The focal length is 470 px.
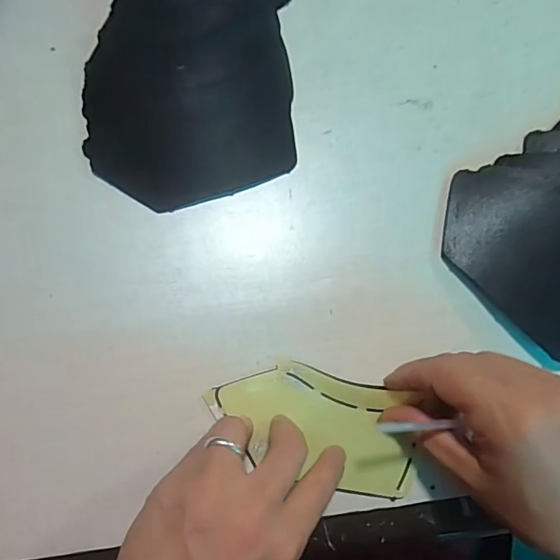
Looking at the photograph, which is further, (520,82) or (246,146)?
(520,82)

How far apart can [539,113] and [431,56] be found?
0.264 ft

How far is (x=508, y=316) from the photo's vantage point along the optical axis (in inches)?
12.31

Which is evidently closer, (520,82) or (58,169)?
(58,169)

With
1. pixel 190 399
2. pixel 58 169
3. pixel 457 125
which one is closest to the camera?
pixel 190 399

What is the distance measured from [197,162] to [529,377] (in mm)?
232

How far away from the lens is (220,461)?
8.64 inches

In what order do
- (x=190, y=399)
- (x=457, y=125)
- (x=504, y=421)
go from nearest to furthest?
(x=504, y=421) → (x=190, y=399) → (x=457, y=125)

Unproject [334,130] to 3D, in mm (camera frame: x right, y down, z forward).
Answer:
(34, -97, 341)

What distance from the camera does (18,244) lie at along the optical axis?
302mm

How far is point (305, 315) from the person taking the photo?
30.8 cm

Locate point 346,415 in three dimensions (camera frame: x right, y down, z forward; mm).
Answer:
(41, 85, 290)

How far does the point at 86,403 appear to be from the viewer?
285 millimetres

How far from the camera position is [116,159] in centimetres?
31.8

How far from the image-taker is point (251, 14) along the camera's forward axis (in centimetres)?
33.3

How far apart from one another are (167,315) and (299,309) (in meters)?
0.086

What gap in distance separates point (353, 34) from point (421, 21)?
0.154 feet

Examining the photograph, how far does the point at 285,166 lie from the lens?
0.331 meters

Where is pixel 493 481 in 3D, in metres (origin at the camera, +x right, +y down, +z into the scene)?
(0.104, 0.100, 0.231)

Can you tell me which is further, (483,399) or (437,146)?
(437,146)

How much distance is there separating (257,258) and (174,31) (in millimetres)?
150

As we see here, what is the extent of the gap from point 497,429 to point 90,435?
0.232 metres

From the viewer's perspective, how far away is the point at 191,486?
0.206m
